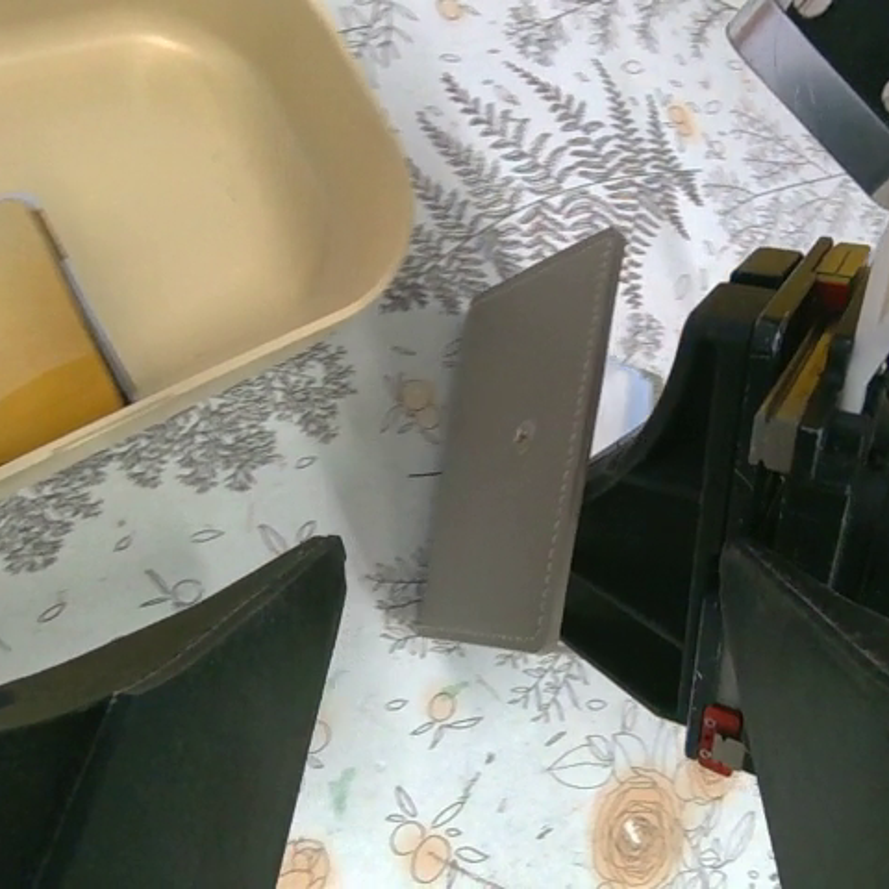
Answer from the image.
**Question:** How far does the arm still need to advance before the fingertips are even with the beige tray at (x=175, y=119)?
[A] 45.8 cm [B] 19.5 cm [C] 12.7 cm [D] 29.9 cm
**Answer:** C

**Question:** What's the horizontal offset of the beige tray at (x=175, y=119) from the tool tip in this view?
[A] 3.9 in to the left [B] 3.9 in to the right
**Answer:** A

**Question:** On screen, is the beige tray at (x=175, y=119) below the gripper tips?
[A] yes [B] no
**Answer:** B

